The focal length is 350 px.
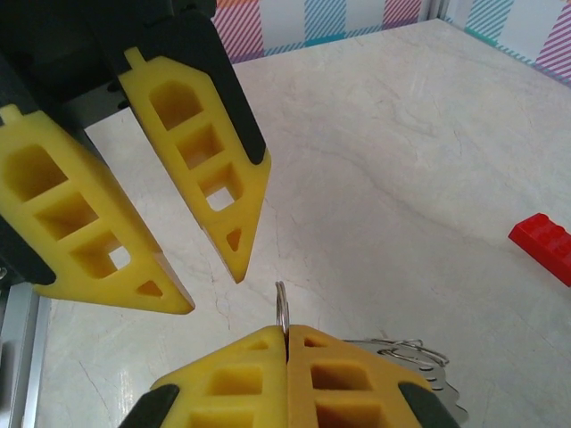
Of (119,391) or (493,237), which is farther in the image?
(493,237)

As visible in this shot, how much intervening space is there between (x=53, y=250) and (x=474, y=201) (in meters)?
0.388

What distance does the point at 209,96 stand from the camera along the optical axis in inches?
3.50

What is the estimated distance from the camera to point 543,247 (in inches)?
12.08

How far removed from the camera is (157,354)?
0.936ft

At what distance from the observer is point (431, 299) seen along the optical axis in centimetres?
30.2

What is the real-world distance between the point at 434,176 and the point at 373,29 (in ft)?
1.568

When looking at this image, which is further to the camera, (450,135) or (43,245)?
(450,135)

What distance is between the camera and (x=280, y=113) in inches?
19.92

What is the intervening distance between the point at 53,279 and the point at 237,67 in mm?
596

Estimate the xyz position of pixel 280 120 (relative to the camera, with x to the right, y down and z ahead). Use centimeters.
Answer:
(-0.1, -13.3, 49.4)

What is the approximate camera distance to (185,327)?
0.299m

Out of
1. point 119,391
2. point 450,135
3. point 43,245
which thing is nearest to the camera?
point 43,245

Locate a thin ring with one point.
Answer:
[280,302]

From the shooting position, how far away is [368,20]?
2.339ft

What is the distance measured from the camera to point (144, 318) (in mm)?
308

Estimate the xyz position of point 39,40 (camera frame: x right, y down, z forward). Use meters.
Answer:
(-0.058, -0.042, 0.083)

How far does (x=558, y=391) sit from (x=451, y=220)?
0.163 meters
